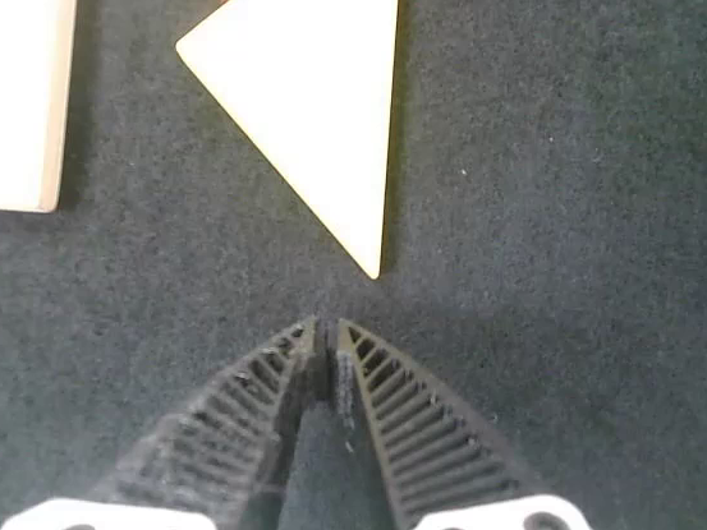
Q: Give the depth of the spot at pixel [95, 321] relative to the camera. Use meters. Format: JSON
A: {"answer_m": 0.139}
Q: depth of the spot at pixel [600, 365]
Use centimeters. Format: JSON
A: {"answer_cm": 14.1}
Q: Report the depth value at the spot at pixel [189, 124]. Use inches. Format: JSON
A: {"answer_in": 5.6}
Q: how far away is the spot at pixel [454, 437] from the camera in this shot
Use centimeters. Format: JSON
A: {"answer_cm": 9.3}
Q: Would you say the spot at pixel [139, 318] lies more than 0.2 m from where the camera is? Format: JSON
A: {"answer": false}
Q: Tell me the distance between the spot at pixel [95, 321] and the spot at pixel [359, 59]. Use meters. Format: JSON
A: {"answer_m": 0.089}
